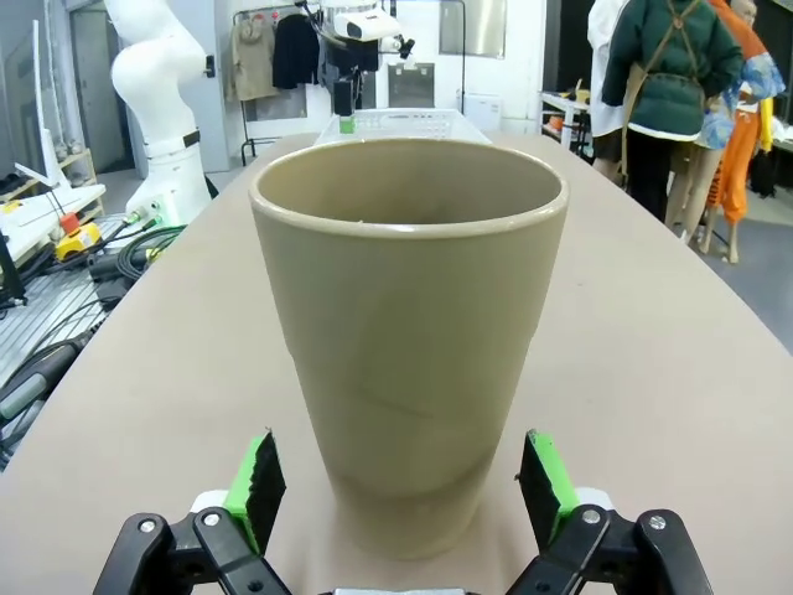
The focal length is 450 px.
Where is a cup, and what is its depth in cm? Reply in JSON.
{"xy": [409, 322], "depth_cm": 9.8}
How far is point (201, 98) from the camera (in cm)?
331.6
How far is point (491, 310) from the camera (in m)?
0.102
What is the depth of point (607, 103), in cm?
173.8
